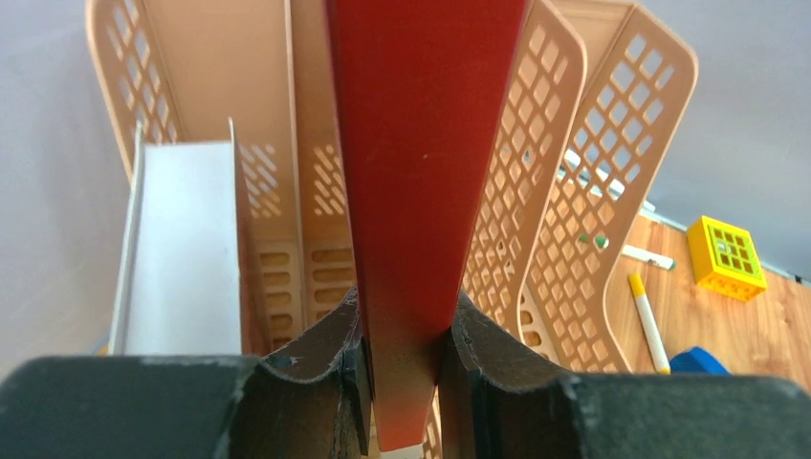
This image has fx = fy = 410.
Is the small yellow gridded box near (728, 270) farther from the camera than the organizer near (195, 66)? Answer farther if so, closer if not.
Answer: Farther
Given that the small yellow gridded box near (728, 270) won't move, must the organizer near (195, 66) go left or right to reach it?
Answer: Right
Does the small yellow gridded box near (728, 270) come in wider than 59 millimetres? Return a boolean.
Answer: True
